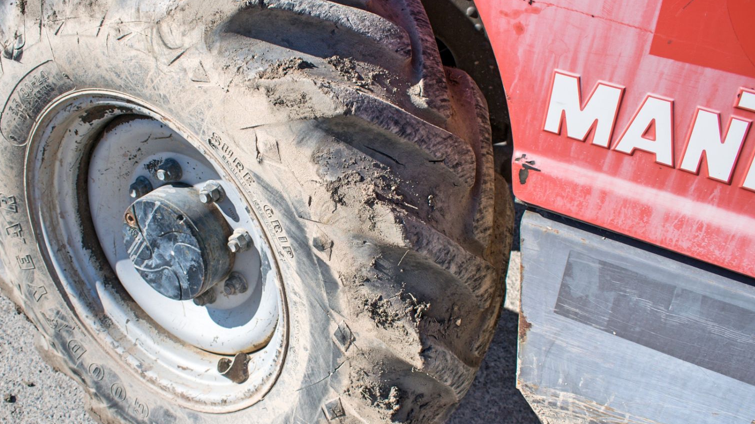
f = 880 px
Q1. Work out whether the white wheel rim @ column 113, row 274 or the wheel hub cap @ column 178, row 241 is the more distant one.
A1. white wheel rim

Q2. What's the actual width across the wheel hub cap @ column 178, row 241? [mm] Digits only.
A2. 201

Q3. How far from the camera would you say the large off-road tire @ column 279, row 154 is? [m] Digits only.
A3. 1.256

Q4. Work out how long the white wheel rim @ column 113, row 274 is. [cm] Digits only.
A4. 69.0

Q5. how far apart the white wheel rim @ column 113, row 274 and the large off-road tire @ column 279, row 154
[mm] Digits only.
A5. 680

